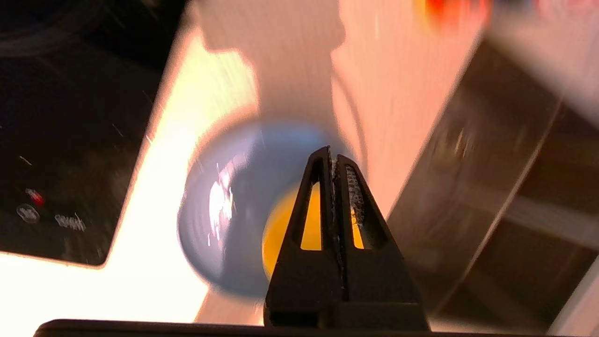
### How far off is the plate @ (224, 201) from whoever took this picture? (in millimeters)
305 mm from the camera.

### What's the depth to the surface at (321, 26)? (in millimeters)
The depth is 310 mm.

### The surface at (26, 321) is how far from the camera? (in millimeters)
270 mm or so.

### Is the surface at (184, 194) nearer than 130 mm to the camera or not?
no

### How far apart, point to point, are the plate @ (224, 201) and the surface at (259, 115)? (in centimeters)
roughly 9.4 cm

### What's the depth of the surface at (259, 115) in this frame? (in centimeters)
The camera is 30.6 cm from the surface at (259, 115).

